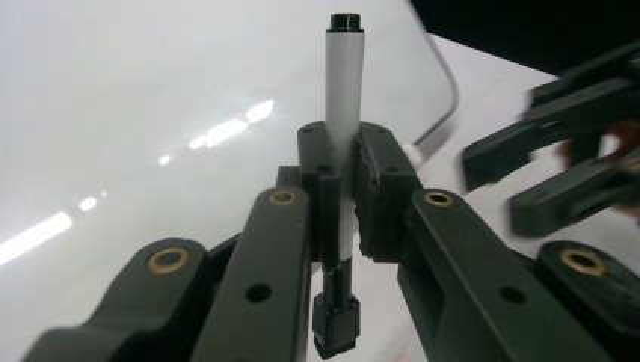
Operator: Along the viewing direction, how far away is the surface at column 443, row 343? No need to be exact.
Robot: ~63 mm
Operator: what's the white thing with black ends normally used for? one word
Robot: writing
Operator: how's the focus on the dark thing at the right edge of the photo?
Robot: blurry and out of focus
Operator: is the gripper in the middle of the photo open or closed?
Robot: it's closed around the thing between its fingers.
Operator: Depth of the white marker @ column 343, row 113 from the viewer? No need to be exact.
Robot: ~101 mm
